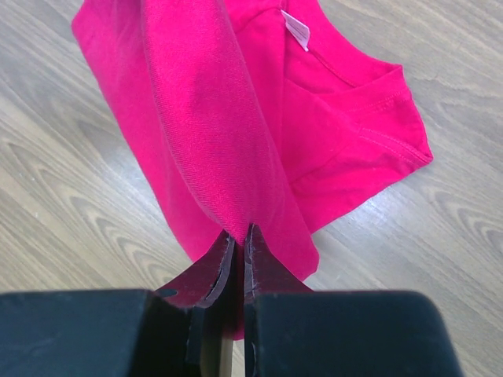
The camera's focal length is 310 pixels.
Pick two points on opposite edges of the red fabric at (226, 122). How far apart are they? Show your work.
Actual span ≈ 21.8 cm
Opposite edges: (140, 166), (364, 54)
Apparent span = √((364 - 140)² + (166 - 54)²) = 250 px
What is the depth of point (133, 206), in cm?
30.1
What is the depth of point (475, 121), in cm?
24.9
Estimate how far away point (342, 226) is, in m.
0.270
